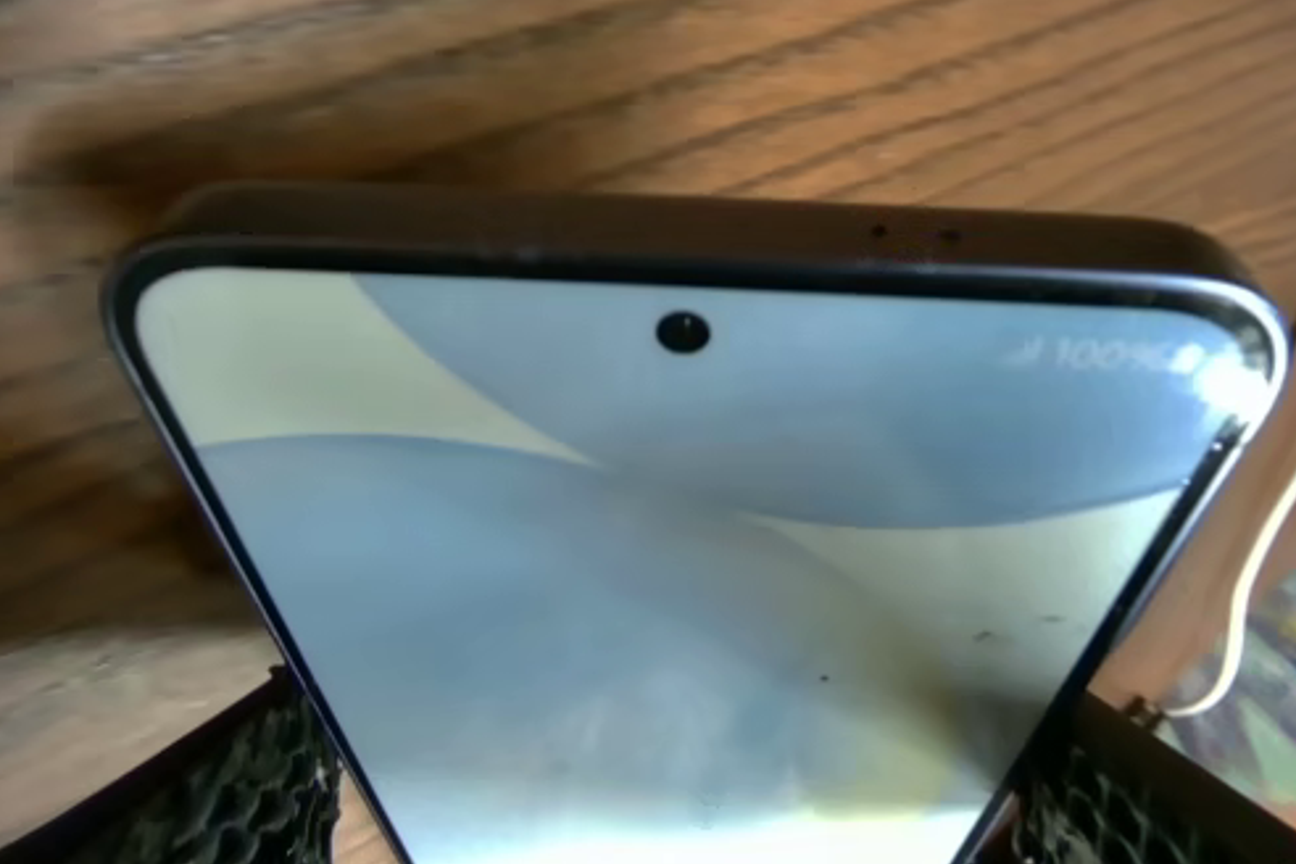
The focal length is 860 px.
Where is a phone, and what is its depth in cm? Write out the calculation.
Pixel: (702, 486)
Opposite edges: (213, 528), (1164, 563)
Size in the image = √((1164 − 213)² + (563 − 528)²) = 952 px
Physical size ≈ 7.6 cm
Distance = focal length × physical size / size in the image = 860 × 7.6 / 952 = 6.9 cm
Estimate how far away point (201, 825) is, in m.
0.068
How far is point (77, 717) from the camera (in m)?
0.091
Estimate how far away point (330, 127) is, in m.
0.079
